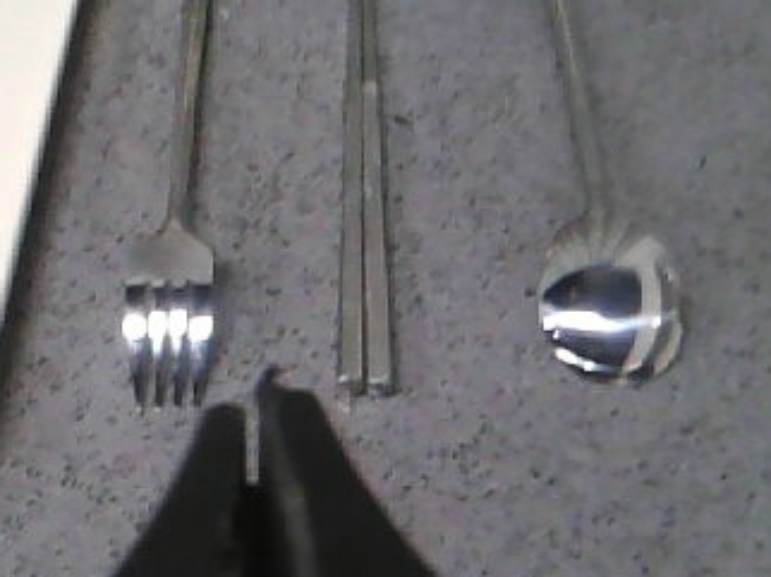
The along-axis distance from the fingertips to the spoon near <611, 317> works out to 0.182 metres.
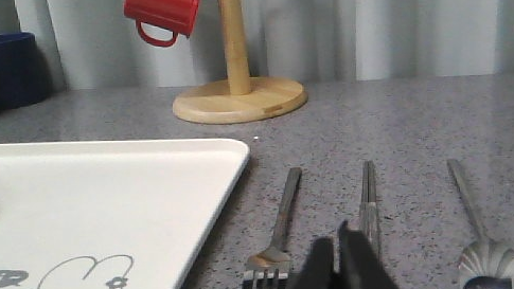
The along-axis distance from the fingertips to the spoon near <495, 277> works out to 0.124 metres.
